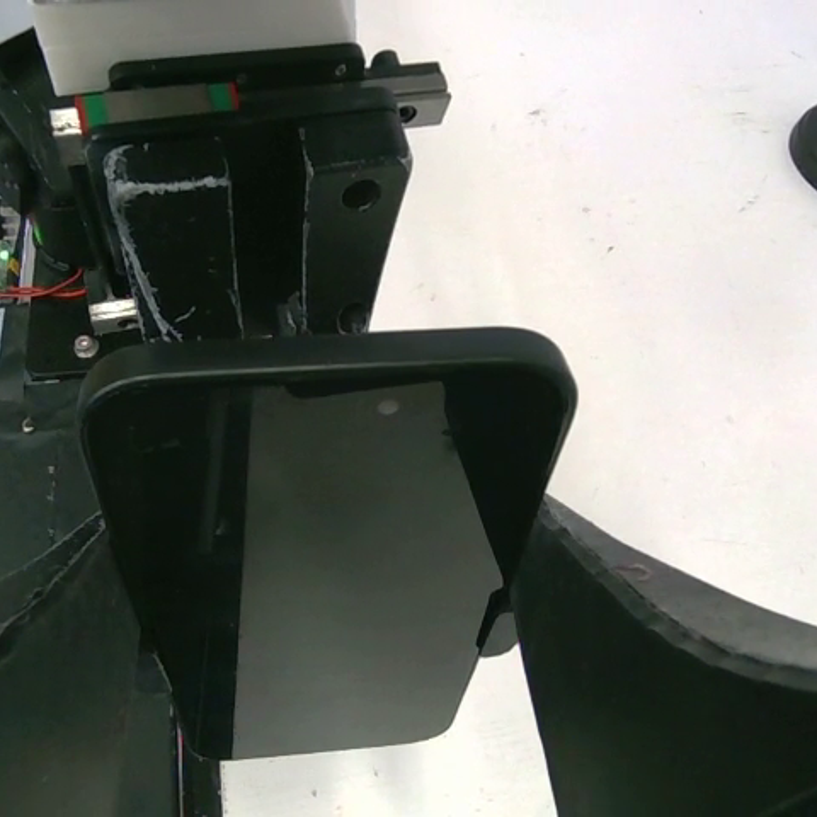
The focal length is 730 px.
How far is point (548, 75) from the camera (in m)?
0.567
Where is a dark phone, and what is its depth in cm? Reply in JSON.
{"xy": [320, 468], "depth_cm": 11.1}
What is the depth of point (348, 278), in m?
0.153
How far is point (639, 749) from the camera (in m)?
0.081
